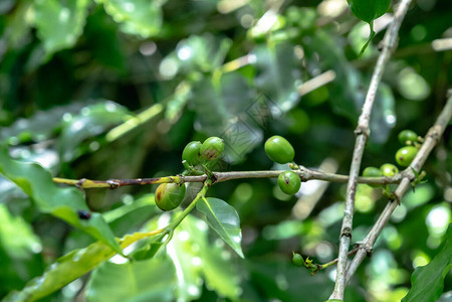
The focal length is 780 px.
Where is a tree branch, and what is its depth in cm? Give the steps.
Position in the image: (219, 178)
Edges: (53, 181), (400, 175)
Size in pixels = √((400 − 53)² + (181 − 175)²) = 347 px
True size ≈ 16.2 cm
Depth = focal length × true size ÷ size in pixels = 780 × 16.2 ÷ 347 = 36.4 cm
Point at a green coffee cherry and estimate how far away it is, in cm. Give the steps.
Position in the image: (279, 149)
Edges: (267, 140), (292, 159)
Size in pixels = √((292 − 267)² + (159 − 140)²) = 31 px
True size ≈ 1.5 cm
Depth = focal length × true size ÷ size in pixels = 780 × 1.5 ÷ 31 = 37.7 cm
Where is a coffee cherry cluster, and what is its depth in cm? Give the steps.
Position in the image: (190, 162)
Edges: (159, 207), (215, 137)
Size in pixels = √((215 − 159)² + (207 − 137)²) = 90 px
True size ≈ 4.0 cm
Depth = focal length × true size ÷ size in pixels = 780 × 4.0 ÷ 90 = 34.7 cm
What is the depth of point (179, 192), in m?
0.346
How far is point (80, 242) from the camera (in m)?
0.484
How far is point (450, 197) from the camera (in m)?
0.539
